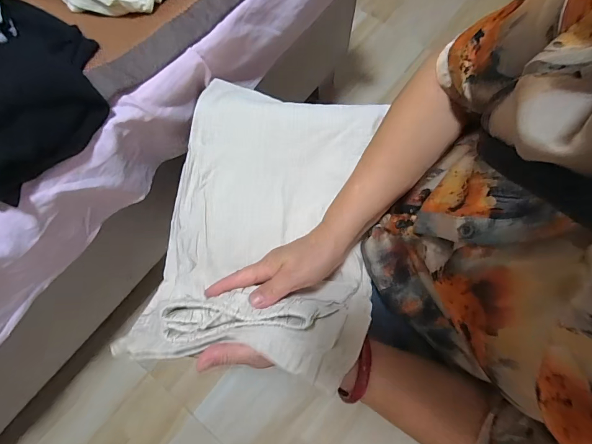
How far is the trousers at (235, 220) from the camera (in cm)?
41.3
